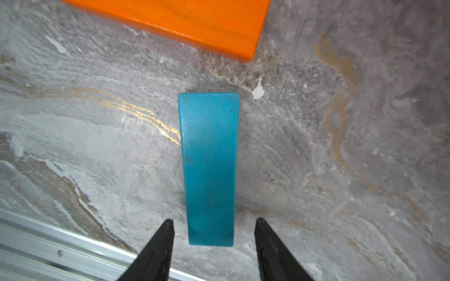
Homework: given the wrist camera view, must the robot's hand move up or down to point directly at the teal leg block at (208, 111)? up
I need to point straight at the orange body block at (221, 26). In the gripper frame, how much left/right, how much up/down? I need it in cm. 0.1 to the right and 9.8 up
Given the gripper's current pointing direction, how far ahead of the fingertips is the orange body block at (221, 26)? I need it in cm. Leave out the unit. 1.7
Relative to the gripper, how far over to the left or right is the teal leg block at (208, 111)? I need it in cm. 0.4 to the left
